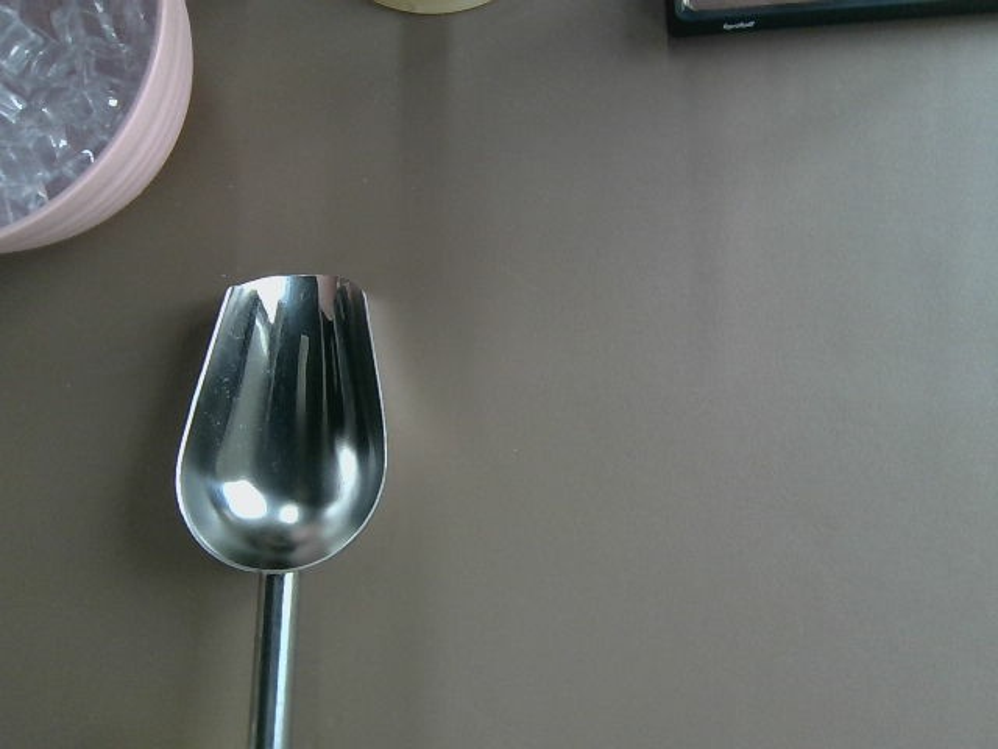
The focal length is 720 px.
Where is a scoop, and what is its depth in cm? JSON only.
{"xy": [283, 445], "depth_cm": 35.0}
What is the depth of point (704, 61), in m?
0.375
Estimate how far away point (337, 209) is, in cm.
37.7
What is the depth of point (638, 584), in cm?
36.3
